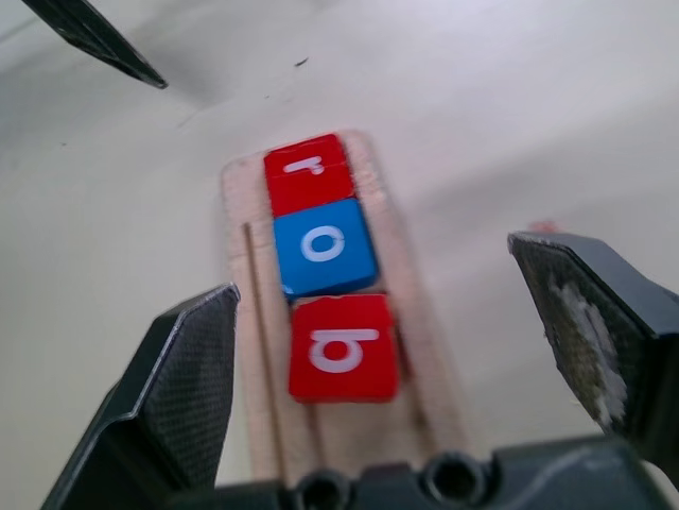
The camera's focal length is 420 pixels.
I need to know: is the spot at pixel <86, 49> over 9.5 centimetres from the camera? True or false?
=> true
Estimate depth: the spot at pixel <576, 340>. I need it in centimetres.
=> about 7.7 centimetres
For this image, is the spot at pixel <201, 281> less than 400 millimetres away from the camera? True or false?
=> true
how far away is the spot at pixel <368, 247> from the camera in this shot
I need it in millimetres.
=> about 134 millimetres
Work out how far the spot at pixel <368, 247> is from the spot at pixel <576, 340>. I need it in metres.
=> about 0.068 metres
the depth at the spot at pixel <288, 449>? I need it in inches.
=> about 4.5 inches
